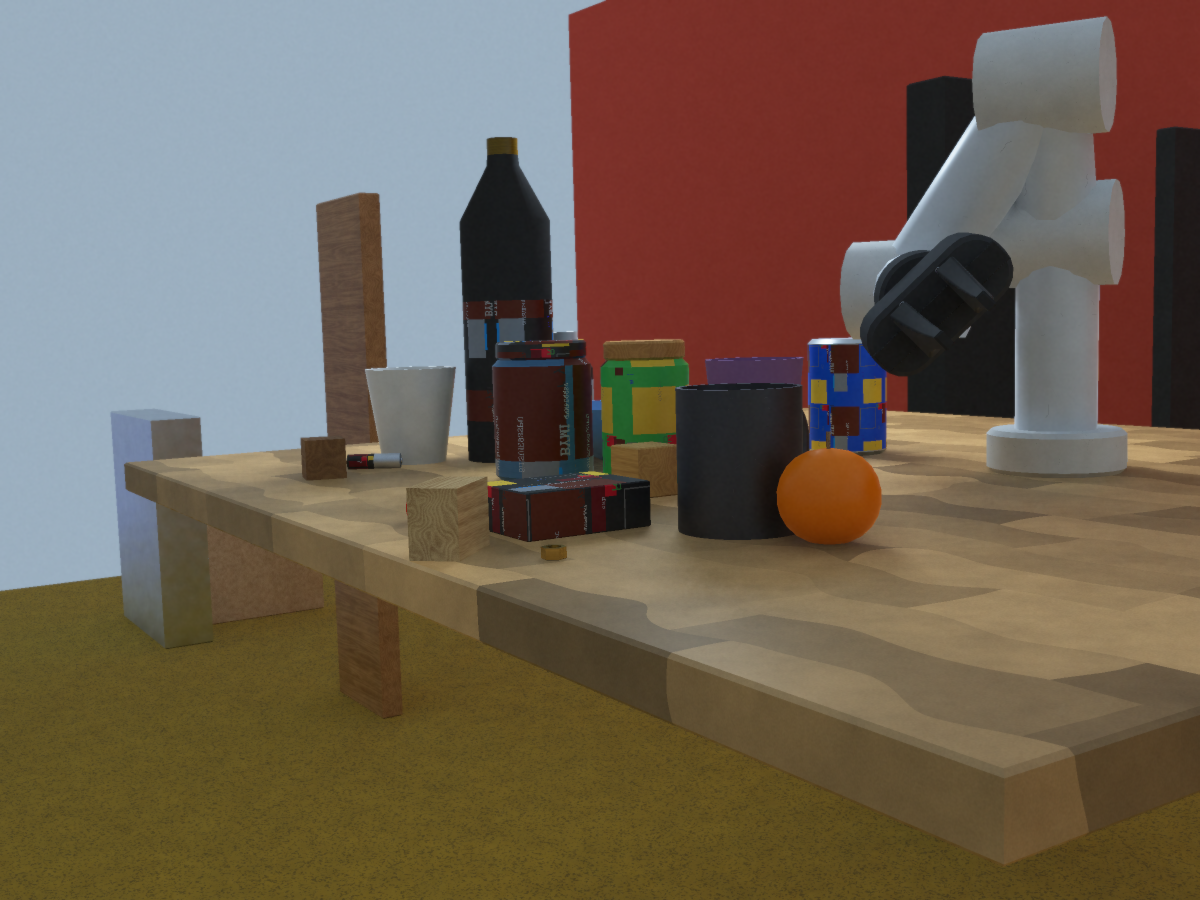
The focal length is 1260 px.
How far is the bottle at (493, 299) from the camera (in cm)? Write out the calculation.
Actual size ~ 8.5 cm
Edges: (462, 301), (551, 297)
Apparent size = sqrt((551 - 462)**2 + (301 - 297)**2) = 89 px
Distance = focal length * actual size / apparent size = 1260 * 8.5 / 89 = 120.3 cm
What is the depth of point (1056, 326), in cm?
100.2
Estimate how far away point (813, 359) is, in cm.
119.9
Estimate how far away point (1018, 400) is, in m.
1.03
